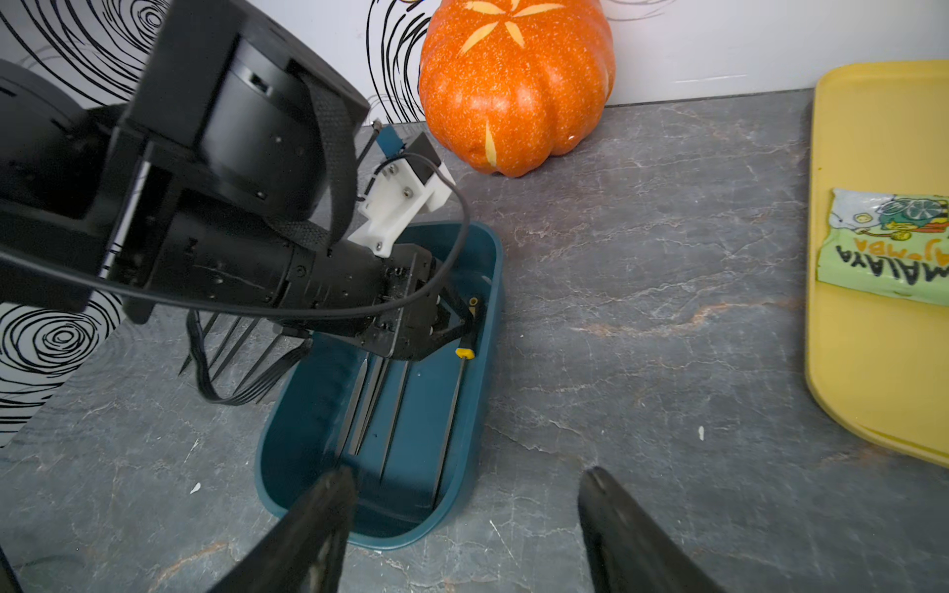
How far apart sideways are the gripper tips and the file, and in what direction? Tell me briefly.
Looks like 10 mm to the left.

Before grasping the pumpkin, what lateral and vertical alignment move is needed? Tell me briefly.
Translate 45 mm to the right and 113 mm up.

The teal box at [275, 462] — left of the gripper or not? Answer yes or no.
Yes.

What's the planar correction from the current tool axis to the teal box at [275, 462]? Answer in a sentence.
The gripper should go 143 mm to the left and 127 mm down.

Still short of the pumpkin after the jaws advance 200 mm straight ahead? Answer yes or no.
Yes.

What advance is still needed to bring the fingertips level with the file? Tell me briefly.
Something like 149 mm.

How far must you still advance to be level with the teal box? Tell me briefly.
Still 106 mm.

